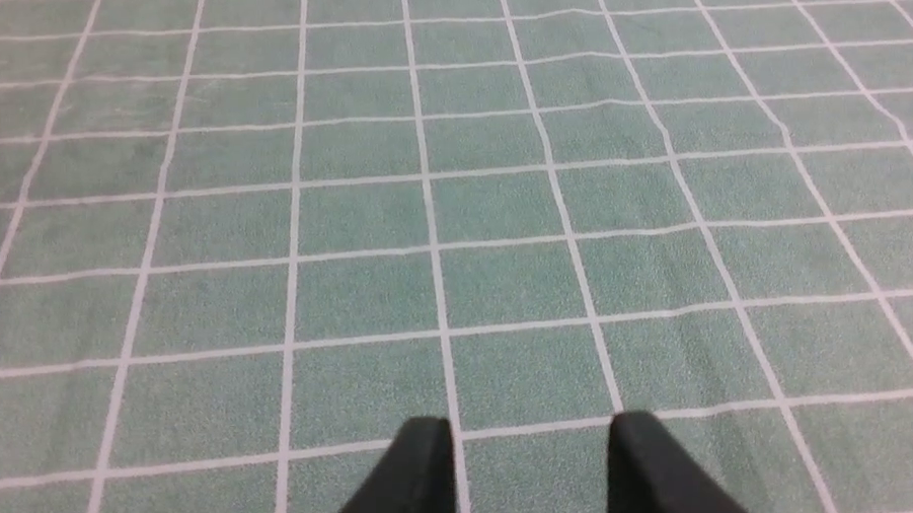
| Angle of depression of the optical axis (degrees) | 43 |
